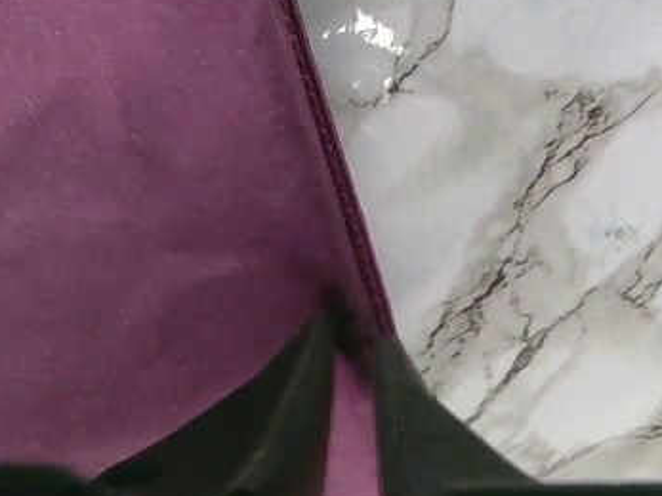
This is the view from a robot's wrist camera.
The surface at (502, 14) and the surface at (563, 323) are seven centimetres apart.
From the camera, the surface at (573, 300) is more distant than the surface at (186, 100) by four centimetres.
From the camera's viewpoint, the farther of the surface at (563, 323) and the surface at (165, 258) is the surface at (563, 323).
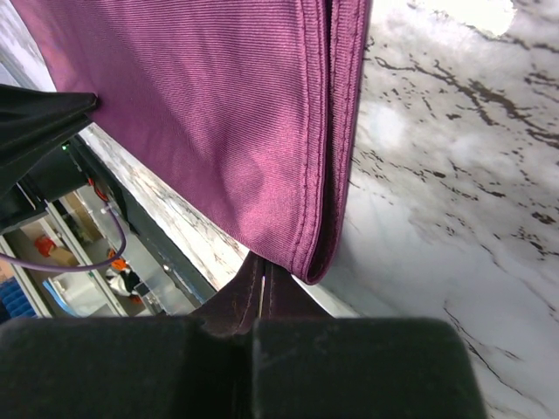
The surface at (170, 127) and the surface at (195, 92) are three centimetres apart.
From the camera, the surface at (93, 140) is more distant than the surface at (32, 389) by thirty-one centimetres.
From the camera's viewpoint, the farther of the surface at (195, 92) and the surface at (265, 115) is the surface at (195, 92).
